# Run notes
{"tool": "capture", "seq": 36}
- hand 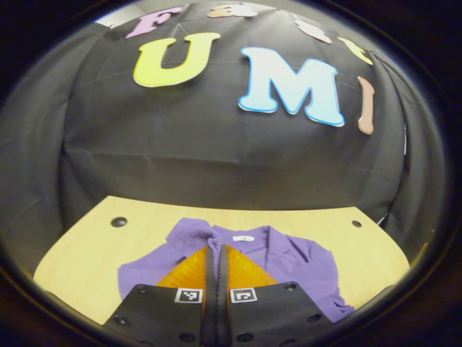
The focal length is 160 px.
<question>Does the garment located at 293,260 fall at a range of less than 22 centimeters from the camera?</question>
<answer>No.</answer>
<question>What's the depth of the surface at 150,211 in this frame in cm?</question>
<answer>48.5</answer>
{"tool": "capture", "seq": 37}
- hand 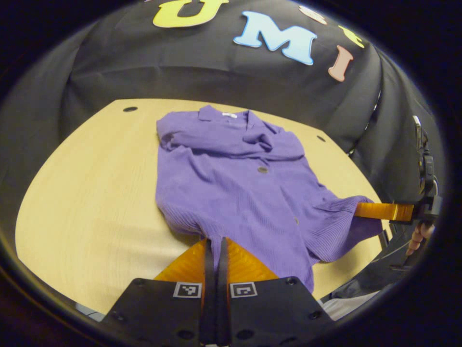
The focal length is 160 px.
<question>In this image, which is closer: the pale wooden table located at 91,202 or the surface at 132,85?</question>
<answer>pale wooden table located at 91,202</answer>
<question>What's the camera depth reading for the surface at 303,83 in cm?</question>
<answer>58.8</answer>
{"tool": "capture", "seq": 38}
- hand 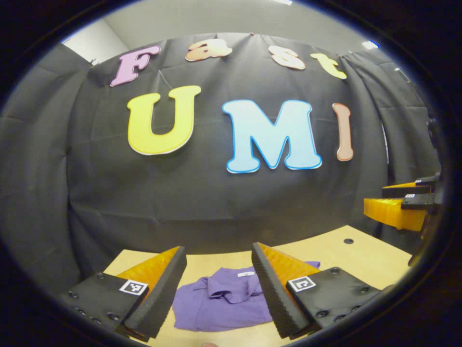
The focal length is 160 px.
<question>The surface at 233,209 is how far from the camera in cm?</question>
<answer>57.4</answer>
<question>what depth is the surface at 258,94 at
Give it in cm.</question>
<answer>58.7</answer>
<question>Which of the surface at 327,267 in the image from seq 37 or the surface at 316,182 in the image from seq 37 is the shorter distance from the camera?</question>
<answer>surface at 327,267 in the image from seq 37</answer>
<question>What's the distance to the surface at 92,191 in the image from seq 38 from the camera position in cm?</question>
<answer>53.1</answer>
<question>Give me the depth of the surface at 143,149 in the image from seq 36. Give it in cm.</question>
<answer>48.7</answer>
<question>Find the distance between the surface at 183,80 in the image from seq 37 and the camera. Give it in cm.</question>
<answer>56.5</answer>
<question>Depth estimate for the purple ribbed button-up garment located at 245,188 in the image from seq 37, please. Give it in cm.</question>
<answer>29.2</answer>
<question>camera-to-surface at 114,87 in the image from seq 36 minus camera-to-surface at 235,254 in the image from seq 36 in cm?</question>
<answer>28.3</answer>
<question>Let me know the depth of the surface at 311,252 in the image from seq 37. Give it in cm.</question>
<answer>21.0</answer>
